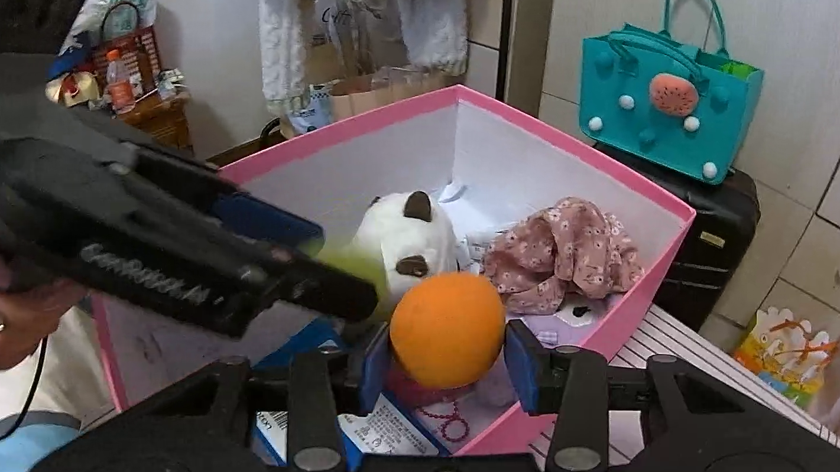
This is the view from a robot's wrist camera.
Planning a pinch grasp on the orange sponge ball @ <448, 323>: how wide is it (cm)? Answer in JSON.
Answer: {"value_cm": 3.6}
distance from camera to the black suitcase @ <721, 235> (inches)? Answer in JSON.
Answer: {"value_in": 26.5}
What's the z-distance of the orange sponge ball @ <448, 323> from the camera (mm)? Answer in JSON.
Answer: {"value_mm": 130}
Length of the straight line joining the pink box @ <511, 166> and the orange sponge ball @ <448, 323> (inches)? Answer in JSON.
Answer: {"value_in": 8.7}
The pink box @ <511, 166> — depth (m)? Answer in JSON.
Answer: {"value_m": 0.330}
